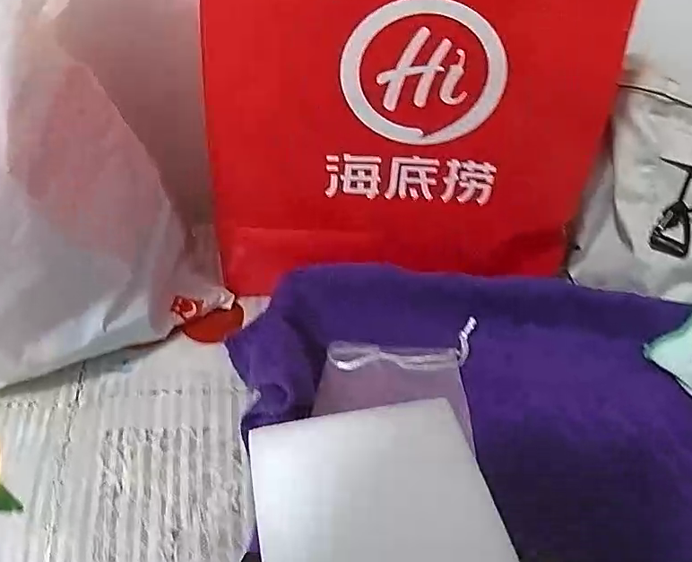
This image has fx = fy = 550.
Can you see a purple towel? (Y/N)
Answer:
Y.
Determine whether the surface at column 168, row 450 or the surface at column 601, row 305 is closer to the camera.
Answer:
That's the surface at column 168, row 450.
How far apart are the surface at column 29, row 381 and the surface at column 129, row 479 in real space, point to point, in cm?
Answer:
About 10.4 cm, straight-line.
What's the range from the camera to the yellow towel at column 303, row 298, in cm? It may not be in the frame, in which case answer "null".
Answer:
null
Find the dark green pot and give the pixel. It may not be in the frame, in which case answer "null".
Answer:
null
